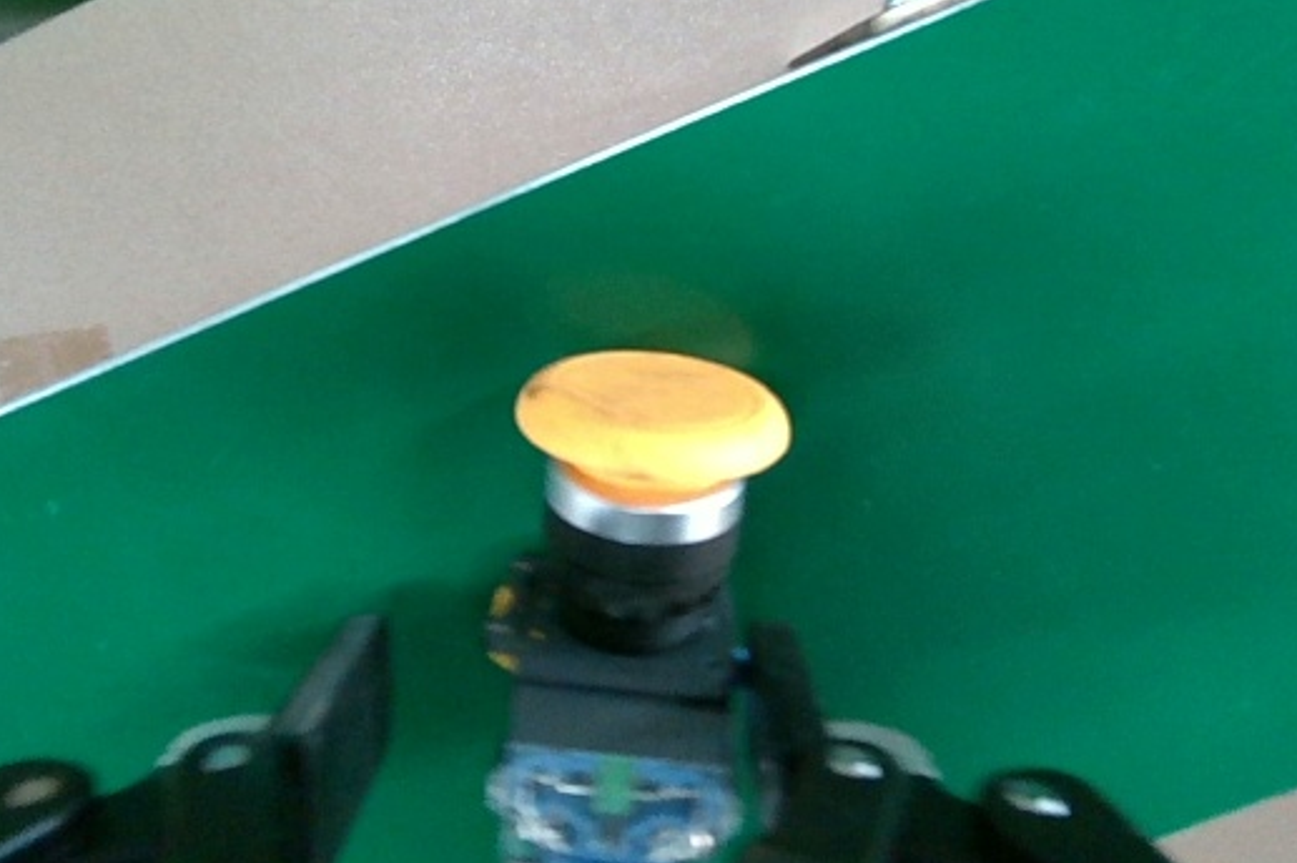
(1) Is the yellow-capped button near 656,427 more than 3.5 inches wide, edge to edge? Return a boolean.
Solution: false
